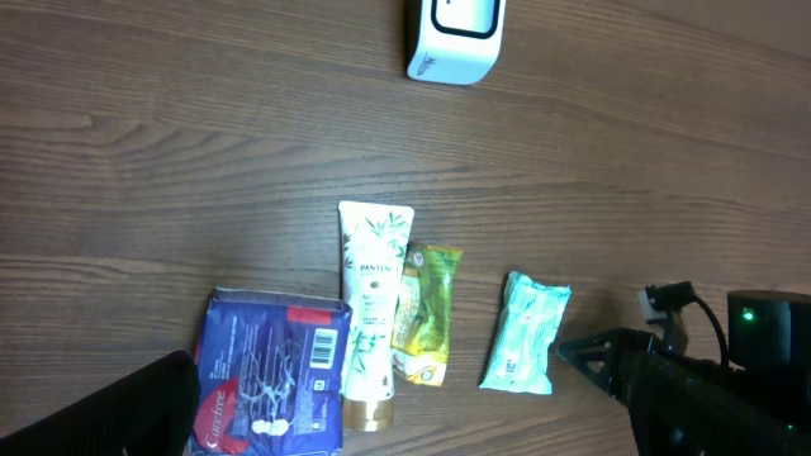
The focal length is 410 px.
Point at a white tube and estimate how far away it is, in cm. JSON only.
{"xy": [375, 223], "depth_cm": 41.2}
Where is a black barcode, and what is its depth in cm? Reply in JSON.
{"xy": [325, 340], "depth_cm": 35.1}
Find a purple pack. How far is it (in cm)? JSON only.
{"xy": [271, 348], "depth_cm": 33.5}
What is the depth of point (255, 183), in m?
0.396
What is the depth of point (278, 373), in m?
0.334
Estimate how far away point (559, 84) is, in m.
0.515
